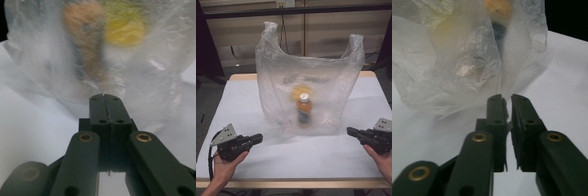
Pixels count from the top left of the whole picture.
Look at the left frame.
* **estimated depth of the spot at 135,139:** 0.070 m
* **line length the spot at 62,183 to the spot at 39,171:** 0.010 m
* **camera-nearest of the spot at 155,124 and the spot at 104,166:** the spot at 104,166
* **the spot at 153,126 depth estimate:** 0.242 m
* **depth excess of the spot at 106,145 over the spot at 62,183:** 0.032 m
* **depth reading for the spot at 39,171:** 0.055 m
